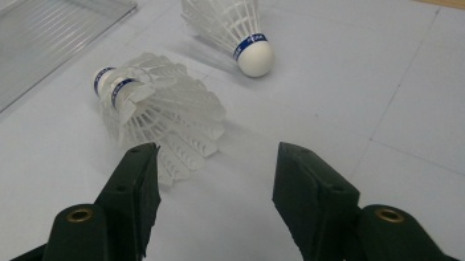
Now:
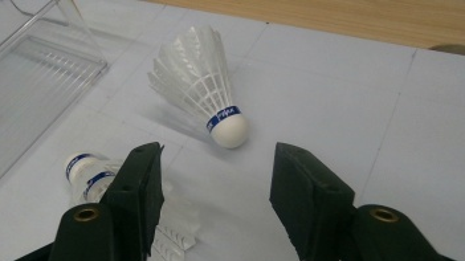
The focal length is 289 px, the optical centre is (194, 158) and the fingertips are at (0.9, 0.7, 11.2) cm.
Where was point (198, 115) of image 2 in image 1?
[226, 43]
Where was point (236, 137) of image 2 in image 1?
[261, 65]
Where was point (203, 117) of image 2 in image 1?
[231, 43]
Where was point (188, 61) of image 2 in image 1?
out of view
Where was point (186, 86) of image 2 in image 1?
[218, 11]
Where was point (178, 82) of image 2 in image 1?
[211, 7]
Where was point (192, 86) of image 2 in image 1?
[225, 12]
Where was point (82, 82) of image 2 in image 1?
[110, 20]
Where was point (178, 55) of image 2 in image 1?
out of view
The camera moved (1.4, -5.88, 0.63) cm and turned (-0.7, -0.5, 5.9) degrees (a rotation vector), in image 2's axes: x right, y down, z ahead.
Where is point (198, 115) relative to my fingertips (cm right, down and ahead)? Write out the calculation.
Match in image 1: (226, 43)
Lens distortion: small
Without the rotation = (226, 43) rotated by (0.7, 0.5, -5.9) degrees = (216, 36)
Disparity in y = 36 - 115 = -79 px
Pixels from centre = 36 - 158 = -122 px
Depth = (focal length * move down - pixels from centre * move ahead) / disparity = (289 * (-5.88) - (-122) * 0.63) / (-79) = (-1699.32 - (-76.86)) / (-79) = -1622.46 / (-79) = 20.5 cm
Right of the camera = (x - centre x) * depth / focal length = (198 - 194) * 20.5 / 289 = 0.3 cm
Down from the camera = (y - centre y) * depth / focal length = (115 - 158) * 20.5 / 289 = -3.1 cm
From the fingertips = (right, down, depth) - fingertips = (0.3, -3.1, 20.5) - (0.9, 0.7, 11.2) = (-0.6, -3.8, 9.3) cm
If I closed now, would that point be between the fingertips? no
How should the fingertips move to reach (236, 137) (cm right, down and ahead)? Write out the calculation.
Match in image 1: (261, 65)
Lens distortion: small
Without the rotation = (261, 65) rotated by (0.7, 0.5, -5.9) degrees = (254, 54)
Disparity in y = 54 - 137 = -83 px
Pixels from centre = 54 - 158 = -104 px
Depth = (focal length * move down - pixels from centre * move ahead) / disparity = (289 * (-5.88) - (-104) * 0.63) / (-83) = (-1699.32 - (-65.52)) / (-83) = -1633.8 / (-83) = 19.7 cm
Right of the camera = (x - centre x) * depth / focal length = (236 - 194) * 19.7 / 289 = 2.9 cm
Down from the camera = (y - centre y) * depth / focal length = (137 - 158) * 19.7 / 289 = -1.4 cm
From the fingertips = (right, down, depth) - fingertips = (2.9, -1.4, 19.7) - (0.9, 0.7, 11.2) = (2.0, -2.1, 8.5) cm
If I closed now, would that point be between the fingertips? no
